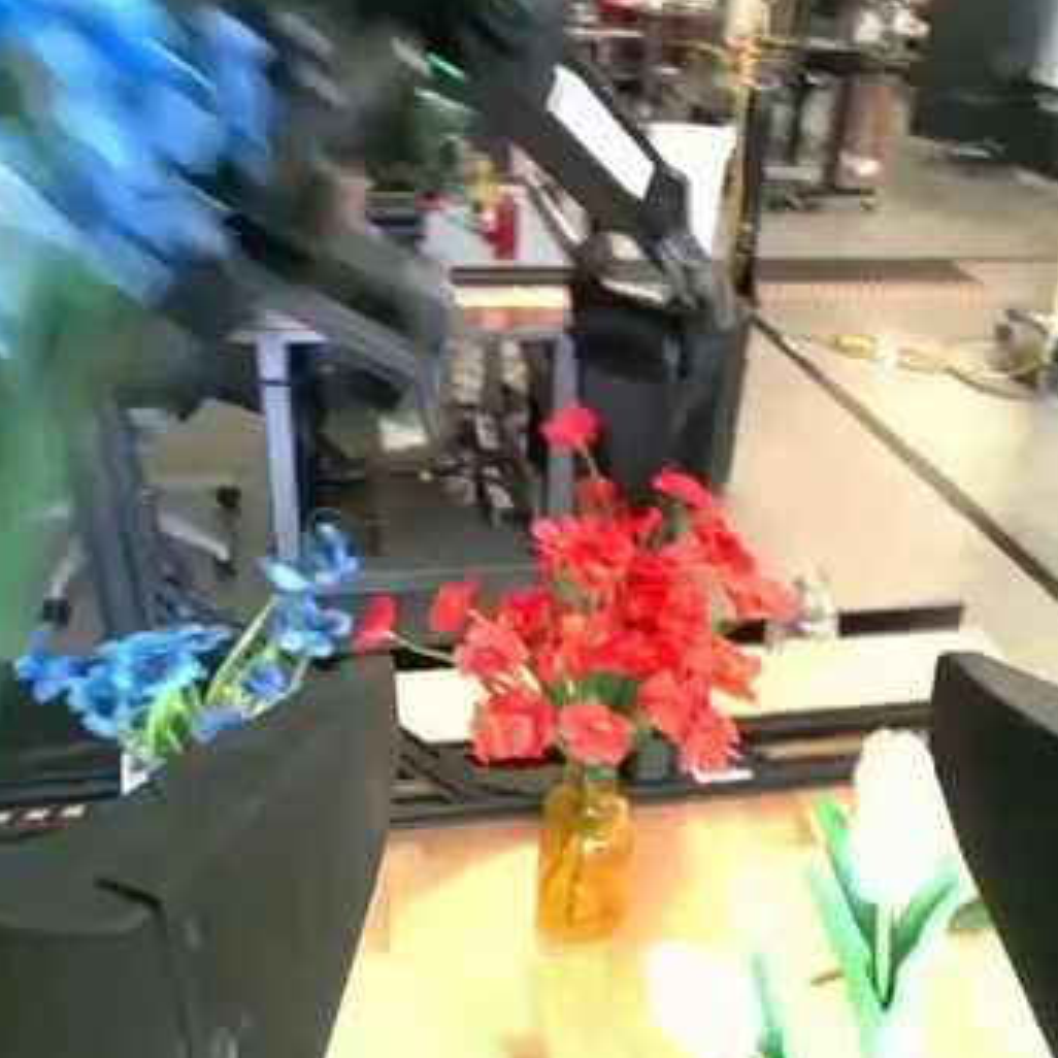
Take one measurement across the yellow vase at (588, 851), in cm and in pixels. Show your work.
Actual size ≈ 6.0 cm
Endpoints: (538, 849), (628, 854)
Size in pixels = √((628 - 538)² + (854 - 849)²) = 90 px
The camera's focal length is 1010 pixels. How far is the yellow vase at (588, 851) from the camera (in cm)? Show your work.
Depth = focal length · actual size / size in pixels = 1010 · 6.0 / 90 = 67.3 cm
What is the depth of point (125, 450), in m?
0.590
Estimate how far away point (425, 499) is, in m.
2.593
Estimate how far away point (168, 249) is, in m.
0.258
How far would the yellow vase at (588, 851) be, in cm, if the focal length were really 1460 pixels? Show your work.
Depth = focal length · actual size / size in pixels = 1460 · 6.0 / 90 = 97.3 cm
